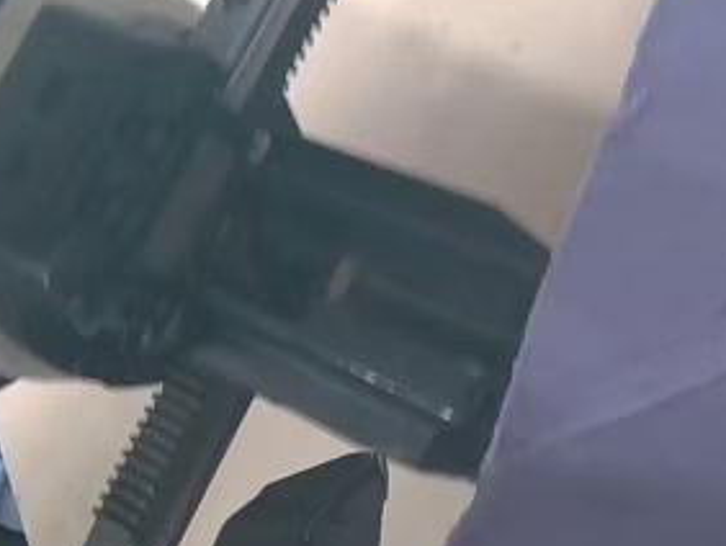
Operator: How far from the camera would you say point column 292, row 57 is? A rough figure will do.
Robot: Around 5 in
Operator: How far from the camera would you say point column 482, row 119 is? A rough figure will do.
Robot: Around 8 in
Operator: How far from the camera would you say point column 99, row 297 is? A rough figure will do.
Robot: Around 5 in
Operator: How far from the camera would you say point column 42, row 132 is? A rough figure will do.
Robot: Around 5 in
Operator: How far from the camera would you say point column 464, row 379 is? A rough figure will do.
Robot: Around 4 in
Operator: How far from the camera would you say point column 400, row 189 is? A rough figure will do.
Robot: Around 5 in
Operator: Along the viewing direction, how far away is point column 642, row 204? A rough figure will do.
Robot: Around 4 in
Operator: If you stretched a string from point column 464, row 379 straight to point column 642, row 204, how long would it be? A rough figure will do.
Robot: Around 1 in
